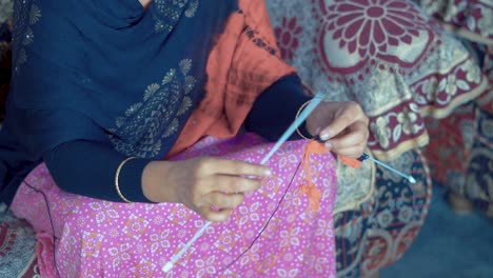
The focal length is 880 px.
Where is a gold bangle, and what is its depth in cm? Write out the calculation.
Location: (118, 177)
Edges: (120, 197), (123, 160)
Span in pixels = √((123 - 120)² + (197 - 160)²) = 37 px
Physical span ≈ 5.3 cm
Distance = focal length × physical span / span in pixels = 880 × 5.3 / 37 = 126.1 cm
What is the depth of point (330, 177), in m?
1.464
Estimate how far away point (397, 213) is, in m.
1.710
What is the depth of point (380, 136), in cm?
163.8
